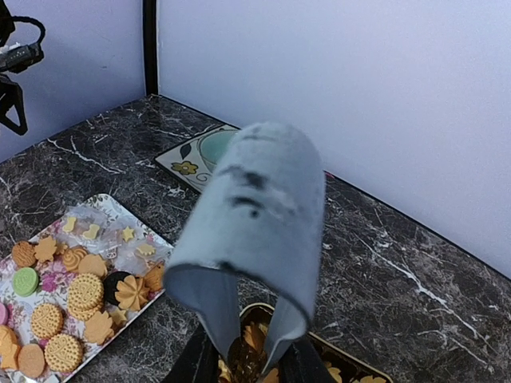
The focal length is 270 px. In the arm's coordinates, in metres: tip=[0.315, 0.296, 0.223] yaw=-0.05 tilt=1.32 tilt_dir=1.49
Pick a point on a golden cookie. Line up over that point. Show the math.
Golden cookie: pixel (62, 351)
Spot straight below the gripper: (249, 331)
Gap right in the picture ≈ -0.183 m
Gap up in the picture ≈ 0.016 m, ignoring height (the point only appears below the landing spot because of the viewpoint)
Picture right, in the arm's axes = (cos(yaw), sin(yaw)) = (cos(-0.05), sin(-0.05)) = (0.999, -0.050)
Picture up, in the arm's axes = (-sin(yaw), cos(yaw)) = (0.050, 0.999)
Move = gap right × picture right + gap up × picture up = -0.183 × (0.999, -0.050) + 0.016 × (0.050, 0.999) = (-0.182, 0.025) m
Target = tip + move = (0.315, 0.296) + (-0.182, 0.025) = (0.133, 0.321) m
Distance to move = √((-0.182)² + 0.025²) = 0.184 m
Lined up to begin with (within 0.02 m)? 0.184 ≥ 0.02, so no
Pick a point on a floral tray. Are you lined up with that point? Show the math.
Floral tray: pixel (56, 279)
Spot straight below the gripper: (249, 331)
Gap right in the picture ≈ -0.235 m
Gap up in the picture ≈ 0.110 m
Picture right, in the arm's axes = (cos(yaw), sin(yaw)) = (cos(-0.05), sin(-0.05)) = (0.999, -0.050)
Picture up, in the arm's axes = (-sin(yaw), cos(yaw)) = (0.050, 0.999)
Move = gap right × picture right + gap up × picture up = -0.235 × (0.999, -0.050) + 0.110 × (0.050, 0.999) = (-0.229, 0.122) m
Target = tip + move = (0.315, 0.296) + (-0.229, 0.122) = (0.086, 0.418) m
Distance to move = √((-0.229)² + 0.122²) = 0.259 m
Lined up (within 0.02 m)? 0.259 ≥ 0.02, so no
